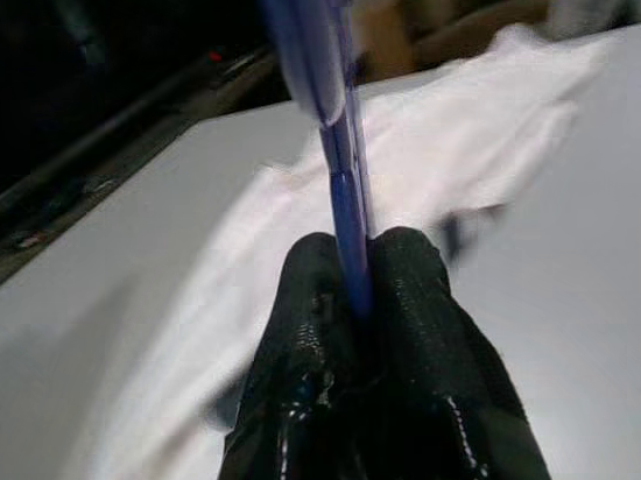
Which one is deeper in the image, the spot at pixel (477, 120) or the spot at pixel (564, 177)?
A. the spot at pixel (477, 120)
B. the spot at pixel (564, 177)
A. the spot at pixel (477, 120)
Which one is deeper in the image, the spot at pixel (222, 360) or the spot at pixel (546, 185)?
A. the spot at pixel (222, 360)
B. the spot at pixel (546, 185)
B. the spot at pixel (546, 185)
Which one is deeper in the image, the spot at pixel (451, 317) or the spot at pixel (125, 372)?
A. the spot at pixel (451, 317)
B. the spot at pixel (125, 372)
B. the spot at pixel (125, 372)
